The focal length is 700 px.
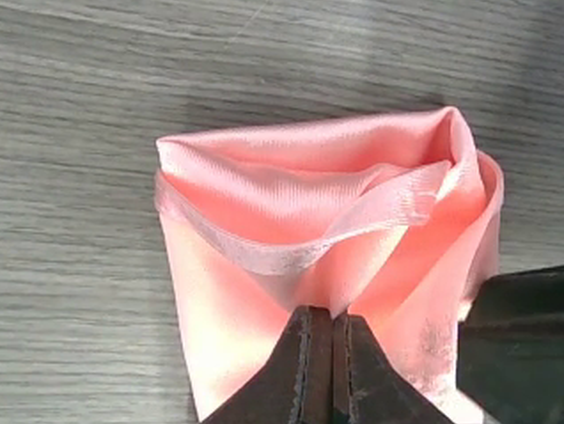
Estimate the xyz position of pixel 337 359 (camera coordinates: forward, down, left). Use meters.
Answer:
(0.114, 0.024, -0.009)

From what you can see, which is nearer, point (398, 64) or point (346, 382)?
point (346, 382)

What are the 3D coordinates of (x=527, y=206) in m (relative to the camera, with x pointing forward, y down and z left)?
(0.193, -0.002, -0.070)

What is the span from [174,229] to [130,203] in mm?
18

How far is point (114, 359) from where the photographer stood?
184 mm

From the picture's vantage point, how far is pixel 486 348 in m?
0.14

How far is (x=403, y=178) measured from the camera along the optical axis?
0.485ft

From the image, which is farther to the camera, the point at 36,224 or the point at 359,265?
the point at 36,224

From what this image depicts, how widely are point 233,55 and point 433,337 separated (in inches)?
3.09

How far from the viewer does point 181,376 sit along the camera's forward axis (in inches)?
7.48

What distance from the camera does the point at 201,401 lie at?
0.18m

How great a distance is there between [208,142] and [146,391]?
73 mm

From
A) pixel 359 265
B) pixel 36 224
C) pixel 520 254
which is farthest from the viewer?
pixel 520 254

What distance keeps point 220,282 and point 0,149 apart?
0.06m

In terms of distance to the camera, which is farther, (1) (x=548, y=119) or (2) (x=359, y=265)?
(1) (x=548, y=119)

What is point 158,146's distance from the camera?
6.24 inches

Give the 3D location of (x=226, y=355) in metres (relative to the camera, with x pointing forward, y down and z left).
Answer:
(0.166, 0.034, 0.013)

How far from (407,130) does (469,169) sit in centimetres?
2.0

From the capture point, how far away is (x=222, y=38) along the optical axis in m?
0.16

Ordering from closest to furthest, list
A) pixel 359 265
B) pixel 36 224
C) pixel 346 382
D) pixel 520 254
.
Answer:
pixel 346 382, pixel 359 265, pixel 36 224, pixel 520 254

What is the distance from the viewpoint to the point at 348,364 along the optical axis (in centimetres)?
10.9

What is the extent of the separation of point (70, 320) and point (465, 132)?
0.349 ft

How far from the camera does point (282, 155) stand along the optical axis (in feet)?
0.53
